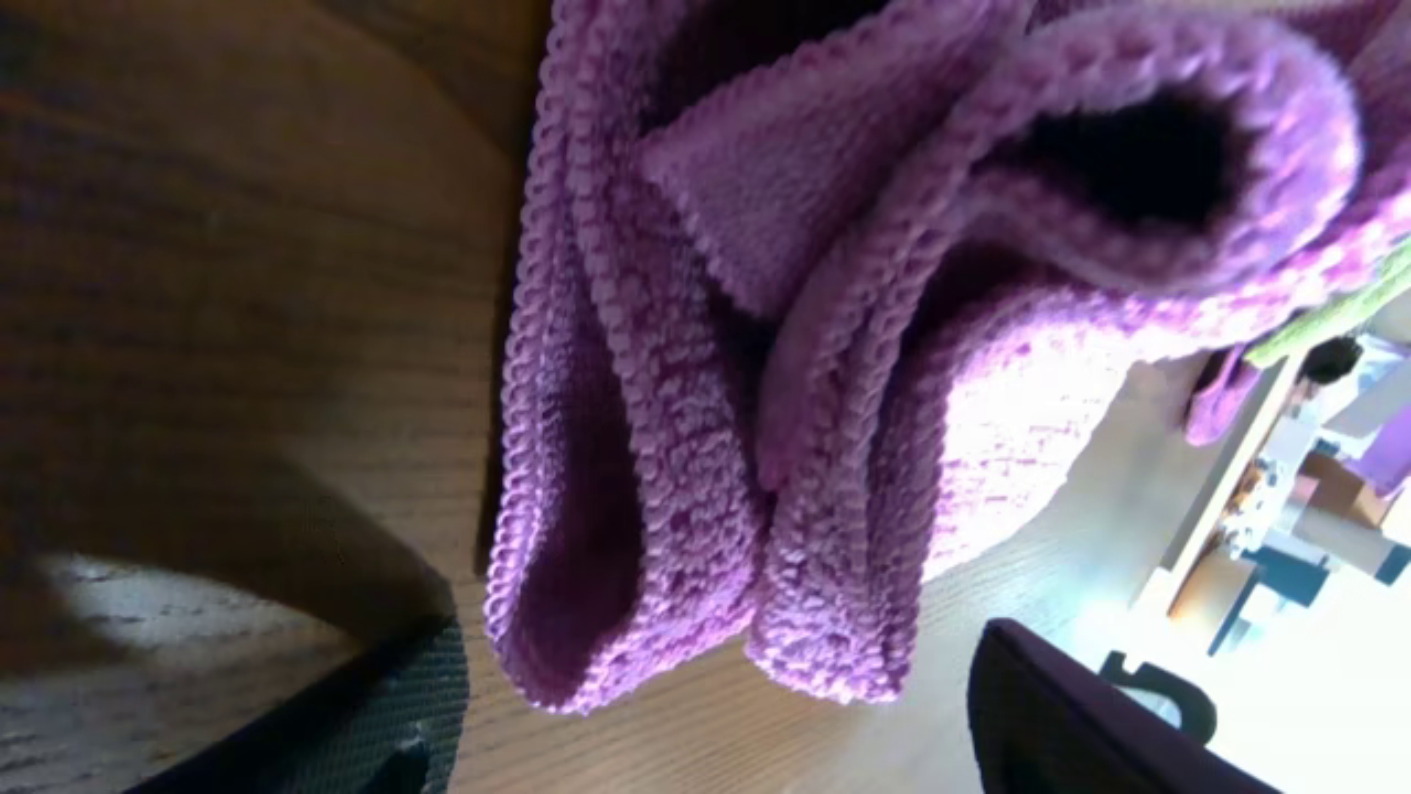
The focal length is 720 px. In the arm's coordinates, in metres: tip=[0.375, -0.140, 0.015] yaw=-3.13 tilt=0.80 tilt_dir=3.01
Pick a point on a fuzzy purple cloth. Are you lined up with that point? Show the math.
Fuzzy purple cloth: pixel (905, 208)
Spot straight below the gripper: (704, 651)
Error right in the image ≈ 0.009 m
Error up in the image ≈ 0.061 m
Image right, in the arm's axes = (cos(yaw), sin(yaw)) = (cos(-3.13), sin(-3.13)) = (-1.000, -0.012)
Image up, in the arm's axes = (-sin(yaw), cos(yaw)) = (0.012, -1.000)
Move = error right × image right + error up × image up = 0.009 × (-1.000, -0.012) + 0.061 × (0.012, -1.000) = (-0.008, -0.061) m
Goal = tip + move = (0.375, -0.140) + (-0.008, -0.061) = (0.367, -0.201) m
Length of the move = √((-0.008)² + (-0.061)²) = 0.062 m
Lined up (within 0.02 m)? 0.062 ≥ 0.02, so no
